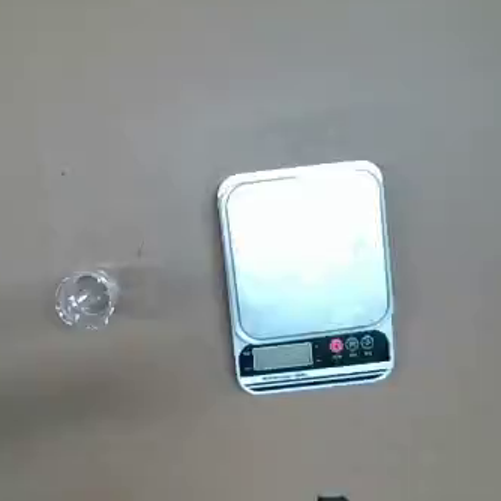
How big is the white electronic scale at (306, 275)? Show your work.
Physical size ≈ 20.3 cm
Opposite edges: (298, 167), (320, 387)
Size in pixels = √((320 − 298)² + (387 − 167)²) = 221 px
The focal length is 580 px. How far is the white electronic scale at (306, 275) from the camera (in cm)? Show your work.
Distance from the camera = focal length × physical size / size in pixels = 580 × 20.3 / 221 = 53.3 cm
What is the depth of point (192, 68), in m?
0.520
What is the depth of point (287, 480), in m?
0.572
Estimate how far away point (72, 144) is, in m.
0.530
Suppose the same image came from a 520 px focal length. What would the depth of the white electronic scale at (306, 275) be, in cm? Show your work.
Distance from the camera = focal length × physical size / size in pixels = 520 × 20.3 / 221 = 47.8 cm
